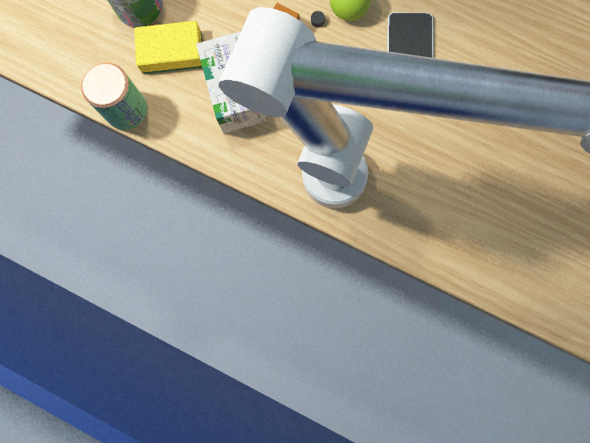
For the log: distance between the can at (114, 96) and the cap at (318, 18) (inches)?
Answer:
14.5
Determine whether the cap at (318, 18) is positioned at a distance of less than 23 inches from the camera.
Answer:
No.
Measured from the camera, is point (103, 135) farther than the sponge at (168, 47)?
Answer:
Yes.
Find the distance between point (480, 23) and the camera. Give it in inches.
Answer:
42.3
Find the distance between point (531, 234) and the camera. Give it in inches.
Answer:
39.3
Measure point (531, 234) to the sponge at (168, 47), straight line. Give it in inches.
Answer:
26.4
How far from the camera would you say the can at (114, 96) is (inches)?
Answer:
38.1
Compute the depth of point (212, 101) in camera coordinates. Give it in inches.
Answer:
39.3
